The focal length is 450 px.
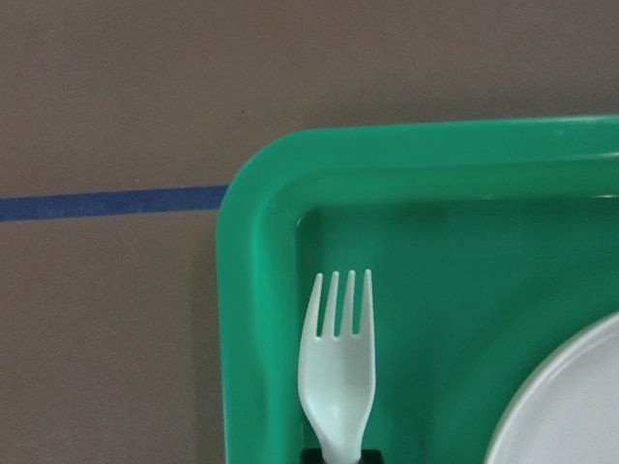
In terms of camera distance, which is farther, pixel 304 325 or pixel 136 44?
pixel 136 44

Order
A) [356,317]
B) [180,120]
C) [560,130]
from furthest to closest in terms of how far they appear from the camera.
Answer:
[180,120] → [356,317] → [560,130]

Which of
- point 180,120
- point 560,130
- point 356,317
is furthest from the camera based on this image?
point 180,120

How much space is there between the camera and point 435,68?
7.01 inches

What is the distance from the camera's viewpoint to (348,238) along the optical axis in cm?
17.9

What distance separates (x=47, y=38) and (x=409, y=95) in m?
0.15

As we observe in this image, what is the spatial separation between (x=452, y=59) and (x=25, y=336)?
214 millimetres

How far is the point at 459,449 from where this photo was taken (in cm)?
17.9

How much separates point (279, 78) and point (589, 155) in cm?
11.5

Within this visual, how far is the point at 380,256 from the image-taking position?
0.18 m

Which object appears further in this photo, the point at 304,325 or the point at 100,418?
the point at 100,418

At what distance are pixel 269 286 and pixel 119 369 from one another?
0.08m

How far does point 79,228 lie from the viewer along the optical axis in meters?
0.19

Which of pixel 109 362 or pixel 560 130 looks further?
pixel 109 362

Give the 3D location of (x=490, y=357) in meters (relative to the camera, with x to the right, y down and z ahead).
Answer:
(0.072, 0.049, 0.178)

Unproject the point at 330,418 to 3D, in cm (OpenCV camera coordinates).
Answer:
(0.7, 5.8, 14.1)

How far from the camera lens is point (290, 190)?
0.16 meters

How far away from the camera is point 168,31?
0.18m

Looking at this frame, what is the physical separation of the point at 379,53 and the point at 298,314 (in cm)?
10.9

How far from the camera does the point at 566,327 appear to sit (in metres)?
0.18

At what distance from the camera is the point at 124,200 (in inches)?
7.45

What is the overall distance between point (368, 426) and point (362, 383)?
0.146ft

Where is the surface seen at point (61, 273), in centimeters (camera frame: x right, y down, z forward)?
(-10.7, 1.7, 19.3)
